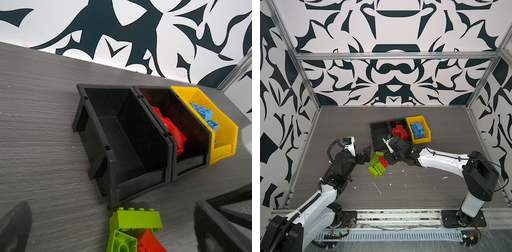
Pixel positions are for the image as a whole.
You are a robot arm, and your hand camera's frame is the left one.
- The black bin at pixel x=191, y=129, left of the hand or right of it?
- Right
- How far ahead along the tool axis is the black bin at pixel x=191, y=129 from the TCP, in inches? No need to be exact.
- 10 inches
